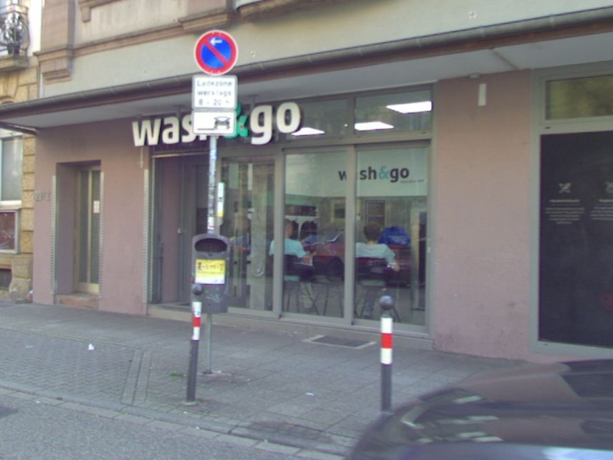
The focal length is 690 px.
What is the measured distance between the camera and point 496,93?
768cm

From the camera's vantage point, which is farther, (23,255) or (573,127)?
(23,255)

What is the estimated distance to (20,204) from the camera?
12.4 metres

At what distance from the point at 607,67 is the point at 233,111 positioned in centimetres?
364

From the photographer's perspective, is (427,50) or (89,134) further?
(89,134)

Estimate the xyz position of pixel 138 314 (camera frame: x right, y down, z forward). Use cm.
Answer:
(-253, 125, 1020)

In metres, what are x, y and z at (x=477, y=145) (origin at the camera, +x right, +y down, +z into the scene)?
(1.81, -0.89, 7.78)

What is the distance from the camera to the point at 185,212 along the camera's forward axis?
10.8 m

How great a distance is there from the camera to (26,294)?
11632 millimetres

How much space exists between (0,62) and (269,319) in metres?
7.00

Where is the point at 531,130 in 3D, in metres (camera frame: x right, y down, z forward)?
(2.27, -1.00, 7.50)

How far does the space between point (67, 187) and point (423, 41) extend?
7.08m

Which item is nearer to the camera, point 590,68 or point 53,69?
point 590,68

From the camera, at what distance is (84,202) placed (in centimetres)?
1175

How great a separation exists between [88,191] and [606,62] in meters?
8.06

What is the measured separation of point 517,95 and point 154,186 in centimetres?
522

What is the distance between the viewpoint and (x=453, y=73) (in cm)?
784

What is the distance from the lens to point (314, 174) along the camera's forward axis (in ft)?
46.4

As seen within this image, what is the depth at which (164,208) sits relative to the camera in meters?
10.5

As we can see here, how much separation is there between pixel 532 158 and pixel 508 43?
1.33m

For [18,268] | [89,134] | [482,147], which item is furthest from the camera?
[18,268]

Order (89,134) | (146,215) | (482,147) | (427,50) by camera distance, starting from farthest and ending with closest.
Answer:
(89,134), (146,215), (482,147), (427,50)

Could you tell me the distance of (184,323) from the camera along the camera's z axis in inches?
379
